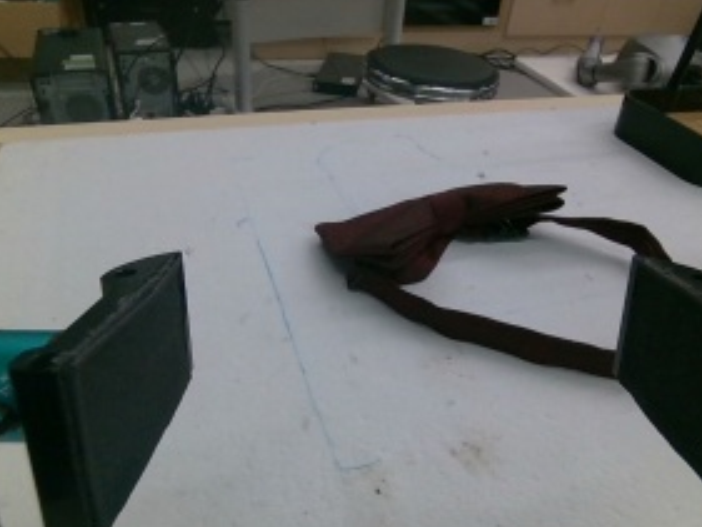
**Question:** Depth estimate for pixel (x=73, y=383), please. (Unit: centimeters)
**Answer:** 6.3

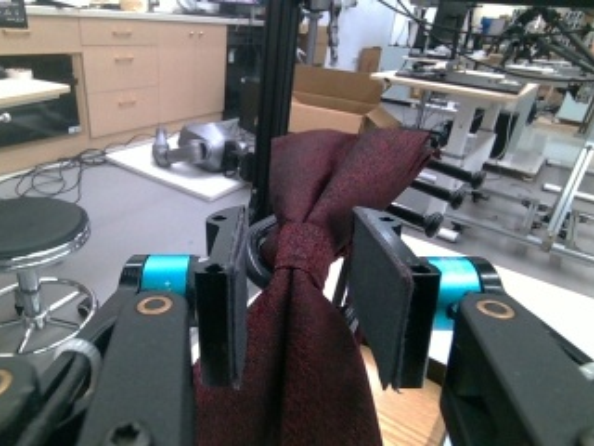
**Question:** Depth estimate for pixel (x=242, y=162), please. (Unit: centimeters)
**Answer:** 222.2

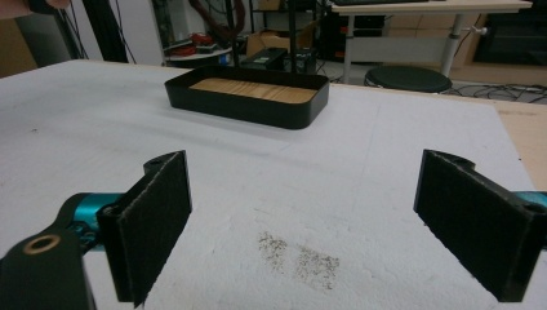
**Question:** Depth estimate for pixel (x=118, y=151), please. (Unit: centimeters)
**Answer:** 27.9

